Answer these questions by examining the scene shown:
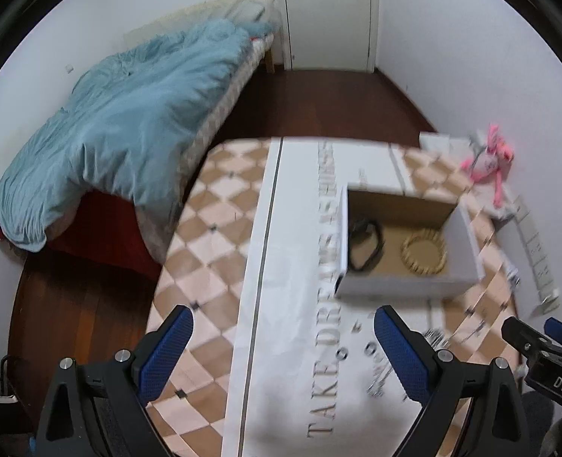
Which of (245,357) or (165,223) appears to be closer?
(245,357)

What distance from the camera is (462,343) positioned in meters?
0.21

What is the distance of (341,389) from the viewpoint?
20.6 cm

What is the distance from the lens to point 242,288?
0.941 ft

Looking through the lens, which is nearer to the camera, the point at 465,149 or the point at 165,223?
the point at 165,223

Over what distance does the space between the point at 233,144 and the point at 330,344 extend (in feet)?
1.38

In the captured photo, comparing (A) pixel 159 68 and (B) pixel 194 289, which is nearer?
(B) pixel 194 289

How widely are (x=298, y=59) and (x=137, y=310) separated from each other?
2.44 meters

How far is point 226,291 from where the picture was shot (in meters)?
0.28

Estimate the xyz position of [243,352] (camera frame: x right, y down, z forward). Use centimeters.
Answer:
(-4.5, 14.5, 24.0)

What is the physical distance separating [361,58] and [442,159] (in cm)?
214.6

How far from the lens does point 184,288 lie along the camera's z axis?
0.29 metres

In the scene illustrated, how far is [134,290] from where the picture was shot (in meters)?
0.77

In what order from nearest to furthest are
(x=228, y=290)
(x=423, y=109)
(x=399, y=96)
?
1. (x=228, y=290)
2. (x=423, y=109)
3. (x=399, y=96)

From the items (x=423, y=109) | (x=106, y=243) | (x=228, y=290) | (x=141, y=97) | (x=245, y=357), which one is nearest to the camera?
(x=245, y=357)

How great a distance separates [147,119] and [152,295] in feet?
2.15

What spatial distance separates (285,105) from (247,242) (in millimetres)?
1433

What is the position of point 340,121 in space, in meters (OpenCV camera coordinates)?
(0.366, -0.674, 1.302)

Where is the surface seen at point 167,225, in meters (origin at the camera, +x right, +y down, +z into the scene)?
(-0.226, -0.009, 0.420)

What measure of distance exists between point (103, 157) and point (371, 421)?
21.81 inches

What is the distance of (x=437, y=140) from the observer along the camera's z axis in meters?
0.82

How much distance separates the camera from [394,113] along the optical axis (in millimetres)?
1369

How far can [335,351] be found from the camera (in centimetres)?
23.3
